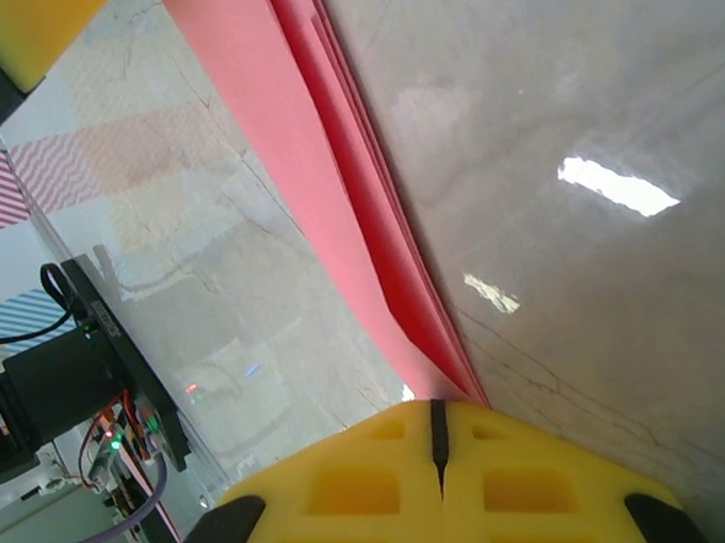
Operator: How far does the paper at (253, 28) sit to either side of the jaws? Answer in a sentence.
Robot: That's 31 mm to the left.
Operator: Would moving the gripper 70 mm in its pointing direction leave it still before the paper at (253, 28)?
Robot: no
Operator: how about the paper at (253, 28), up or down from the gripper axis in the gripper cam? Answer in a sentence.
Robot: It has to go up to point at the paper at (253, 28).
